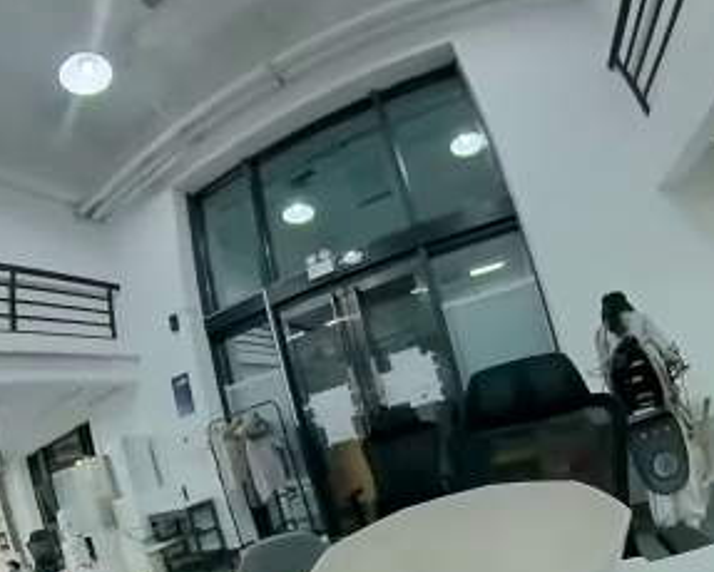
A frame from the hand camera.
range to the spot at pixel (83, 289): 426 cm
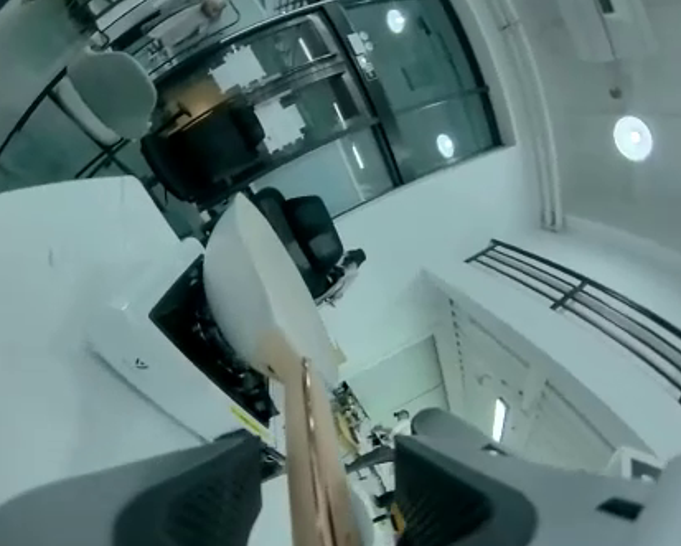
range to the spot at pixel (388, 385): 406 cm
